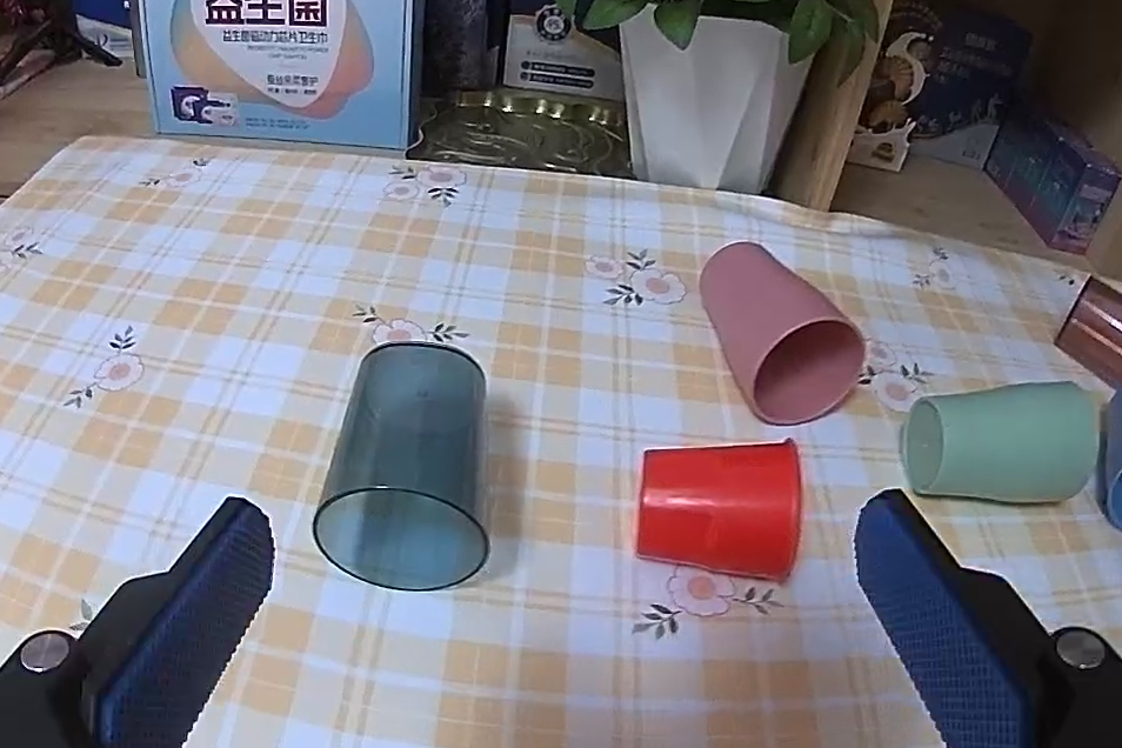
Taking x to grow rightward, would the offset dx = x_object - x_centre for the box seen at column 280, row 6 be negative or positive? negative
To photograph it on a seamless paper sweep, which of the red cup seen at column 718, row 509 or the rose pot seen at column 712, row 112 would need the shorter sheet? the red cup
